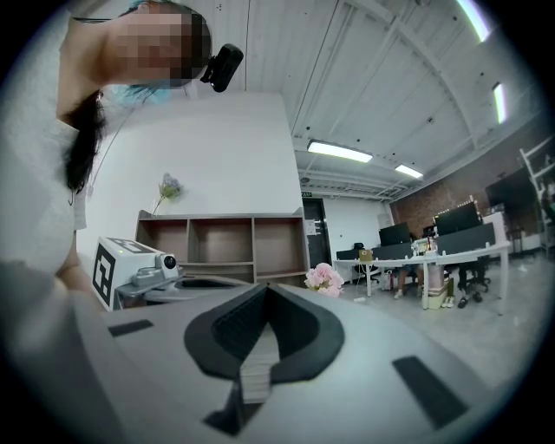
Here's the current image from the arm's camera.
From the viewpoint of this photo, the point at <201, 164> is 78.4cm away.
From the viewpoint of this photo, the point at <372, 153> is 213.0cm away.
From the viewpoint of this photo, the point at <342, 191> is 362.7cm away.
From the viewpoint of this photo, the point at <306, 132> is 179.4cm away.
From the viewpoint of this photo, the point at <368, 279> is 229.6cm away.
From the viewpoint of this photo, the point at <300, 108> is 139.9cm away.
